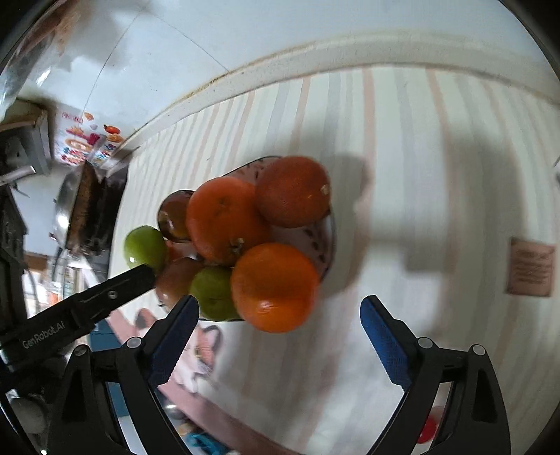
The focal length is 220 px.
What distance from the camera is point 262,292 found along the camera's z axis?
131 mm

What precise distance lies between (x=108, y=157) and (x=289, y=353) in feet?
3.103

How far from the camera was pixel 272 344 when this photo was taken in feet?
0.660

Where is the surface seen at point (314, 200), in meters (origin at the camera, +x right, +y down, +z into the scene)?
(0.023, -0.024, 0.139)

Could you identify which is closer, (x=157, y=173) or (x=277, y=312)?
(x=277, y=312)

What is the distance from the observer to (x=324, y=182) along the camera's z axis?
0.139 metres

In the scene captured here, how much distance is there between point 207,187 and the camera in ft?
0.555

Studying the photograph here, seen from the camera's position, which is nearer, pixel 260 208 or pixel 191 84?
pixel 260 208

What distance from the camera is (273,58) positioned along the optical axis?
22.1 centimetres

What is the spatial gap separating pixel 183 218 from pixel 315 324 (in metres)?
0.172

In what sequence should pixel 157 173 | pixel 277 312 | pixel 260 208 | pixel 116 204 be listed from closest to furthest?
pixel 277 312 → pixel 260 208 → pixel 157 173 → pixel 116 204

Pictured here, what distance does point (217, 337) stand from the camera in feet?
0.782

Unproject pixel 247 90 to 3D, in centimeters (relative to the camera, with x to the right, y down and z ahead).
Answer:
(-5.0, -23.9, 29.1)

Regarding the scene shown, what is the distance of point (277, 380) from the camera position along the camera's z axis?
0.624ft

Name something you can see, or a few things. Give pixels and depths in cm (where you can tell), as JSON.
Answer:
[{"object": "small brown label", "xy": [530, 268]}, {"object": "orange", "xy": [275, 285], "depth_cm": 12.9}]

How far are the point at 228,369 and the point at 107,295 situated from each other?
186 millimetres

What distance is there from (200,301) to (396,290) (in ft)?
0.530

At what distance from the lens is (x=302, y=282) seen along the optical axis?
5.15 inches
